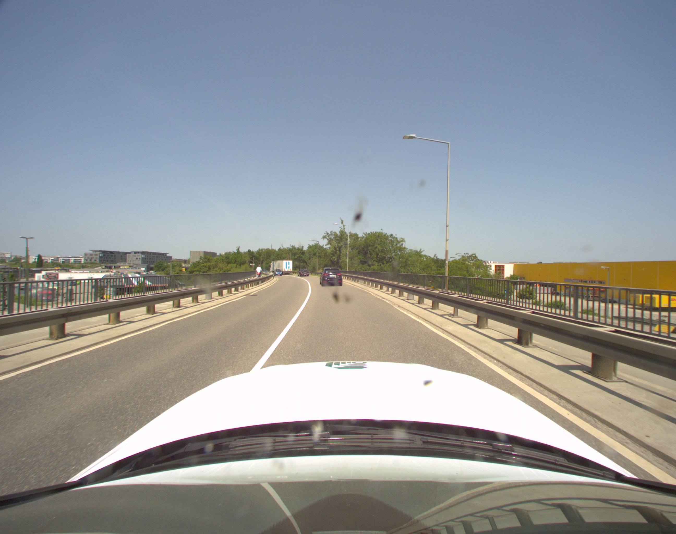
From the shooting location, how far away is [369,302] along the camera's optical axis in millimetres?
11038

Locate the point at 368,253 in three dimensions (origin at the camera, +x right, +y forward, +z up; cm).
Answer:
(435, 4247, 195)

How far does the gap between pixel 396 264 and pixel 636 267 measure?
90.8 metres

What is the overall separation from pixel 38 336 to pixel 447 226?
50.8ft

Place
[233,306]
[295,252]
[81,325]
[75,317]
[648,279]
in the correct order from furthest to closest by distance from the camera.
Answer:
[648,279], [295,252], [233,306], [81,325], [75,317]

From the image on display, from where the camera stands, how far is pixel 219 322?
7.41 m

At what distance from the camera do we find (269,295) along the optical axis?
1515 centimetres

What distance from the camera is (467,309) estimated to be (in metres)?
5.92

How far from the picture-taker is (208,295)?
1182 centimetres

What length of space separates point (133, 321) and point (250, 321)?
10.1 ft

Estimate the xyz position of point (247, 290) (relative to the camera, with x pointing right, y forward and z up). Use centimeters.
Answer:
(-635, 1689, -167)

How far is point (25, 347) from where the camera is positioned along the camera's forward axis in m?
4.65

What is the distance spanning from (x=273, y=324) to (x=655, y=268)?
114 meters

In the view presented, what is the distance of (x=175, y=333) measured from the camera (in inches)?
242

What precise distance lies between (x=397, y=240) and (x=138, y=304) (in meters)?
41.0

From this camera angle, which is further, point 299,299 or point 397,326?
point 299,299

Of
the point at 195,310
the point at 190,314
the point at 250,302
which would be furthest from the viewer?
the point at 250,302

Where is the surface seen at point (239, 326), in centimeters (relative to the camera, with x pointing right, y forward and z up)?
(-275, 669, -160)

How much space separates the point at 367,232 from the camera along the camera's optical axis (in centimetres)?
5323

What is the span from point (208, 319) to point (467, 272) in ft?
151

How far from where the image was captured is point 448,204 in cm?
1412

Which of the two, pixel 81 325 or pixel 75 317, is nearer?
pixel 75 317

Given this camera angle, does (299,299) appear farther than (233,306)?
Yes
